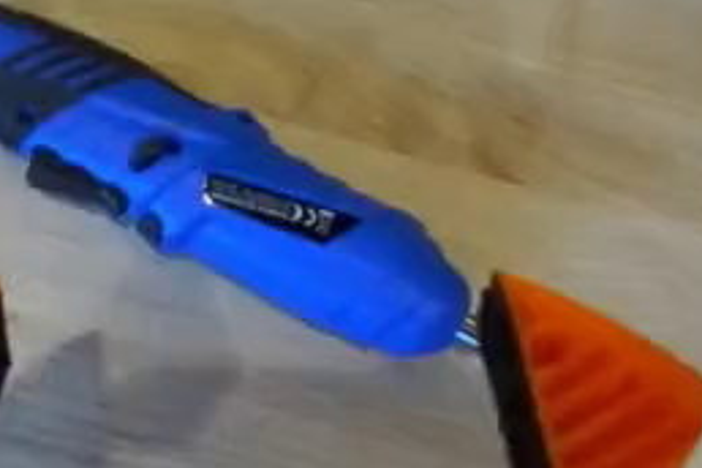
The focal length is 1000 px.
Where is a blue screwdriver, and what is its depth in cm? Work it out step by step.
Position in the image: (172, 170)
Edge pixels: (158, 251), (228, 109)
Apparent span = sqrt((228 - 158)^2 + (251 - 109)^2) = 158 px
Actual span: about 5.2 cm
Distance = focal length * actual span / apparent span = 1000 * 5.2 / 158 = 32.9 cm
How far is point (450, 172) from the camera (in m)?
0.372
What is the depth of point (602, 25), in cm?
39.1
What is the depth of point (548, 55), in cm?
38.6
